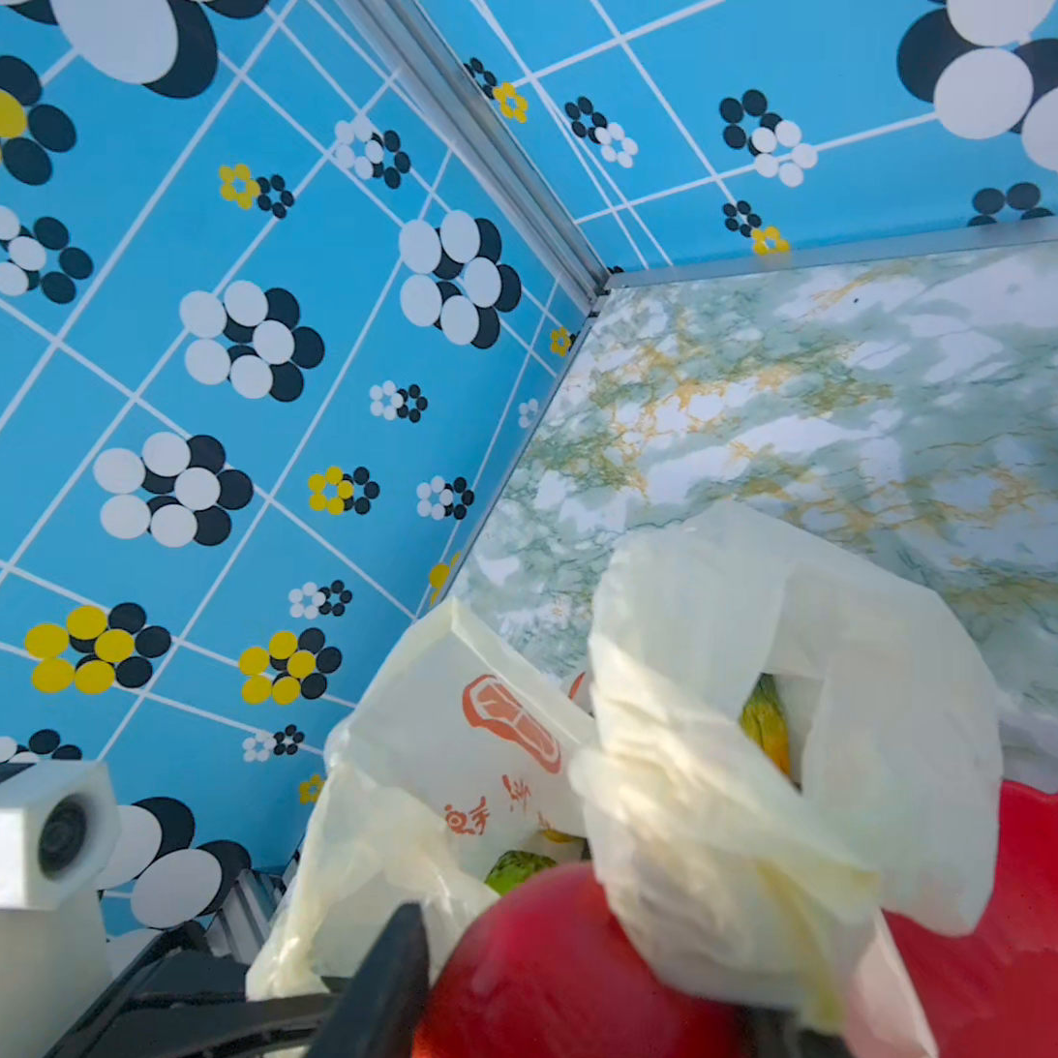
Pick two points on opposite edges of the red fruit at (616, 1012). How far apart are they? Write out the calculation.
Actual size ≈ 3.7 cm
Opposite edges: (425, 1012), (740, 1012)
Apparent size = 740 - 425 = 315 px
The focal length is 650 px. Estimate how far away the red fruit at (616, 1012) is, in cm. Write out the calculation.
Distance from the camera = focal length × actual size / apparent size = 650 × 3.7 / 315 = 7.6 cm
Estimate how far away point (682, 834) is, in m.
0.08
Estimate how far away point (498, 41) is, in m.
0.57
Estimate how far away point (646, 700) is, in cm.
8.4
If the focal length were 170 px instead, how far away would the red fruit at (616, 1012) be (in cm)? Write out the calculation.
Distance from the camera = focal length × actual size / apparent size = 170 × 3.7 / 315 = 2.0 cm
